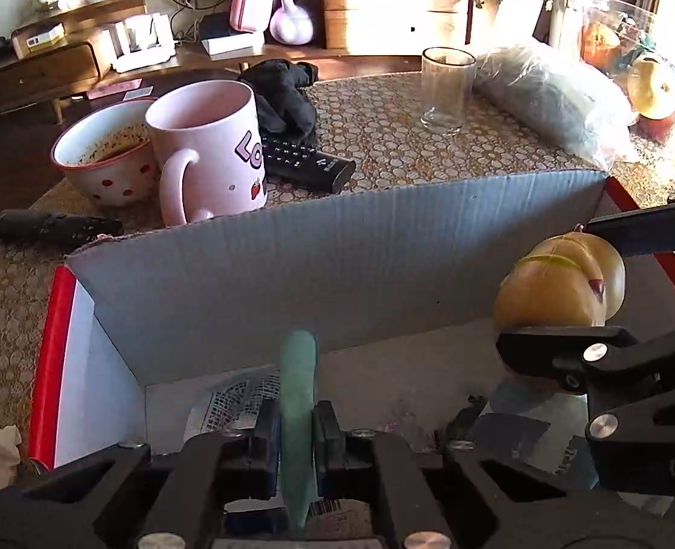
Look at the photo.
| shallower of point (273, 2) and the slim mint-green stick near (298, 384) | The slim mint-green stick near (298, 384) |
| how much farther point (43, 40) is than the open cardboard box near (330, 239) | 1090 mm |
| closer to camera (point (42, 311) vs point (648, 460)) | Point (648, 460) |
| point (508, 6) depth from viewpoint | 1327 mm |
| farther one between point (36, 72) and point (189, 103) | Point (36, 72) |
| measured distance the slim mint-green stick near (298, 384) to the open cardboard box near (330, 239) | 96 mm |
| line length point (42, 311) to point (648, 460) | 365 mm |
